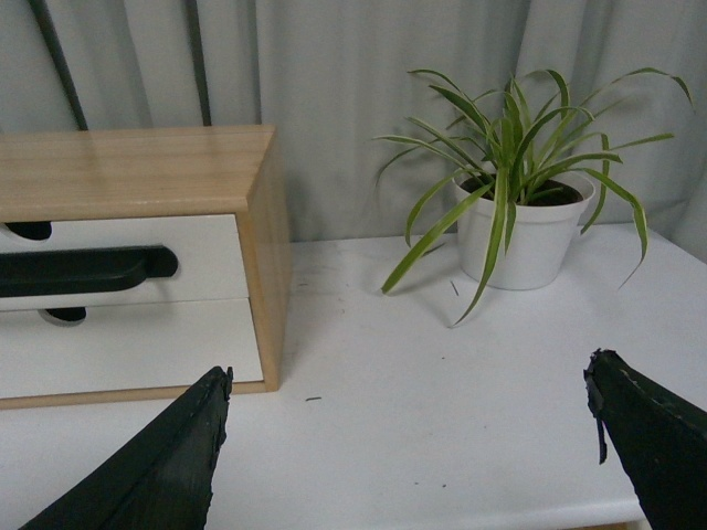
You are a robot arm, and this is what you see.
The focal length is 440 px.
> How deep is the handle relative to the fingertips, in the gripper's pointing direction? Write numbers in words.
twenty-two centimetres
